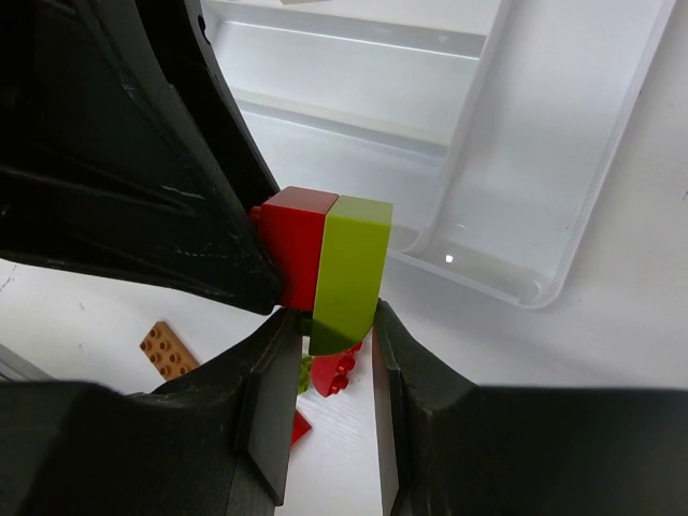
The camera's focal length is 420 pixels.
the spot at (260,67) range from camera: 38.0 cm
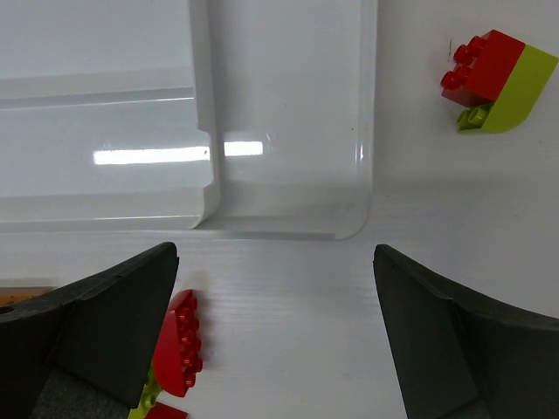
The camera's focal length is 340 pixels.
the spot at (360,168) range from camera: 22.0 cm
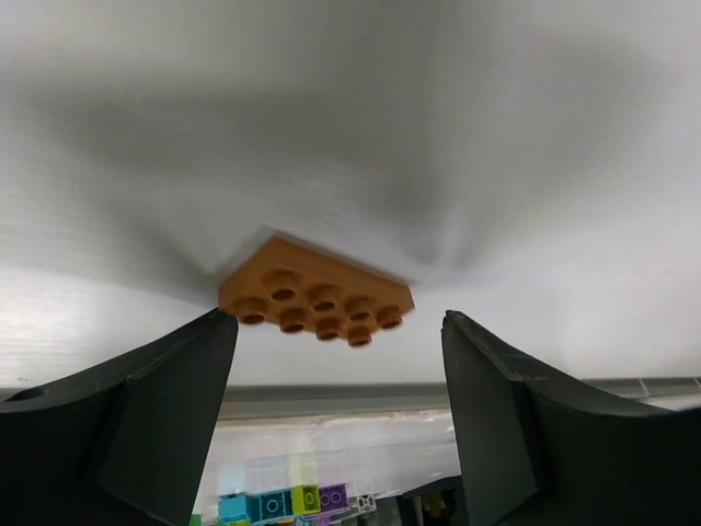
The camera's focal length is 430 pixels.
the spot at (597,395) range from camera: 7.5 cm
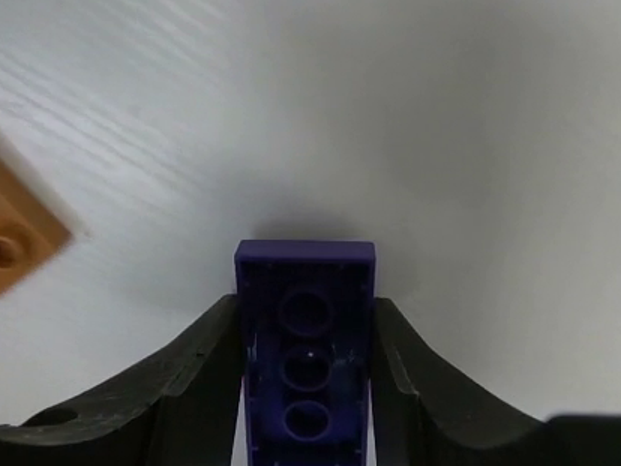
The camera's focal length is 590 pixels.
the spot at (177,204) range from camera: 14.0 cm
